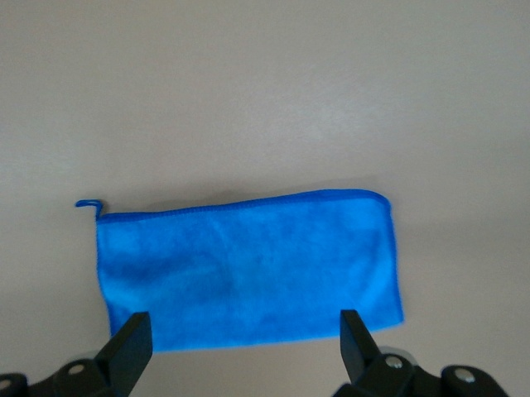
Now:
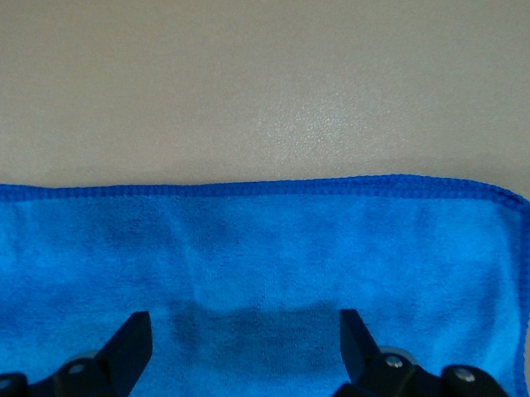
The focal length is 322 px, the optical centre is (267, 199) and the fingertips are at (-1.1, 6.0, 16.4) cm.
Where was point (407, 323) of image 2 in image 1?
[335, 262]
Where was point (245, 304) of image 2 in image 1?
[254, 260]
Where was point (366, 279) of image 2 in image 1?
[312, 242]
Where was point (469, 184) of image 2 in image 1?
[360, 189]
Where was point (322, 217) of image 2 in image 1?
[287, 214]
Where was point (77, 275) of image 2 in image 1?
[171, 253]
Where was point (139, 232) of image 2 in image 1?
[198, 230]
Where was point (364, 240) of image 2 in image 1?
[309, 223]
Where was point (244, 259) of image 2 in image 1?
[251, 238]
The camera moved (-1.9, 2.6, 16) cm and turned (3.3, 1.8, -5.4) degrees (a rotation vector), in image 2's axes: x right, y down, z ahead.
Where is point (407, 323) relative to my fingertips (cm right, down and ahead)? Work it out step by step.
Same point in image 1: (335, 262)
Lens distortion: small
Without the rotation = (335, 262) rotated by (-3.3, -1.8, 5.4) degrees = (318, 287)
Disparity in x = 318 - 407 = -89 px
Pixels from centre = 318 - 267 = 51 px
Depth = (focal length * move right - pixels from centre * move ahead) / disparity = (322 * (-1.9) - 51 * 16) / (-89) = (-611.8 - 816) / (-89) = -1427.8 / (-89) = 16.0 cm
Right of the camera = (x - centre x) * depth / focal length = (407 - 267) * 16.0 / 322 = 7.0 cm
Down from the camera = (y - centre y) * depth / focal length = (323 - 199) * 16.0 / 322 = 6.2 cm
Offset = (right, down, depth) - fingertips = (7.0, 6.2, 16.0) - (-1.1, 6.0, 16.4) = (8.1, 0.2, -0.4) cm
Would the fingertips close on that exact spot? no
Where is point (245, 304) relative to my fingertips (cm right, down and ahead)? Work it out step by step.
Same point in image 1: (254, 260)
Lens distortion: small
Without the rotation = (254, 260) rotated by (-3.3, -1.8, 5.4) degrees = (237, 278)
Disparity in y = 278 - 304 = -26 px
Pixels from centre = 278 - 199 = 79 px
Depth = (focal length * move down - pixels from centre * move ahead) / disparity = (322 * 2.6 - 79 * 16) / (-26) = (837.2 - 1264) / (-26) = -426.8 / (-26) = 16.4 cm
Right of the camera = (x - centre x) * depth / focal length = (245 - 267) * 16.4 / 322 = -1.1 cm
Down from the camera = (y - centre y) * depth / focal length = (304 - 199) * 16.4 / 322 = 5.3 cm
Offset = (right, down, depth) - fingertips = (-1.1, 5.3, 16.4) - (-1.1, 6.0, 16.4) = (0.0, -0.7, 0.0) cm
Would the fingertips close on that exact spot? yes
